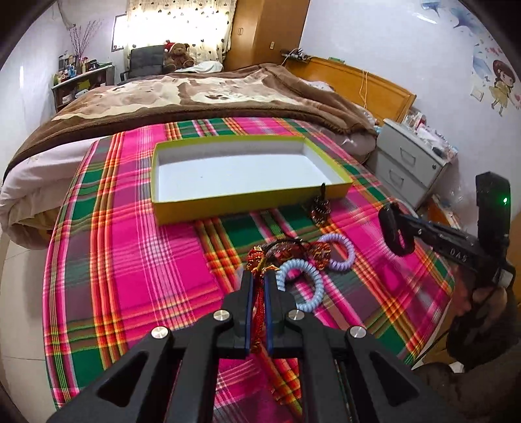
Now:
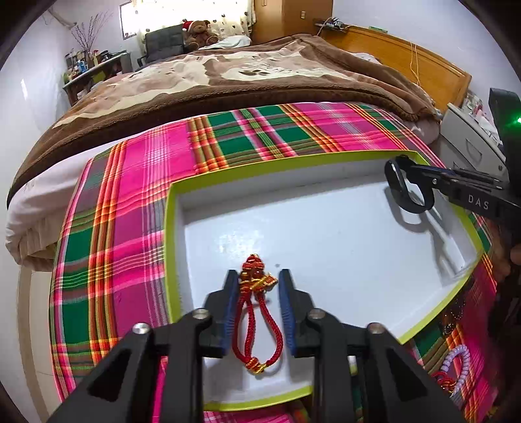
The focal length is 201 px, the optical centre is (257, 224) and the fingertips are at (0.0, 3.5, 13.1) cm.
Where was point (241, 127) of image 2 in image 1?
[196, 129]
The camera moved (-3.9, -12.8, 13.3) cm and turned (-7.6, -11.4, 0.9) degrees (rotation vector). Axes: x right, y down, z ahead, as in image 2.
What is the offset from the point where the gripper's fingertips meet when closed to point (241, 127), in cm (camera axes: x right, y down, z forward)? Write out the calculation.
Same point in image 1: (196, 129)
Lens distortion: too large to triangulate
Depth ≈ 24.5 cm
Right of the camera ≈ -2.1 cm
Down from the camera ≈ -12.9 cm
From the fingertips = (right, down, depth) - fingertips = (-2.1, -12.9, 24.5) - (0.0, 3.5, 13.1) = (-2.1, -16.4, 11.4) cm
Between the fingers? no
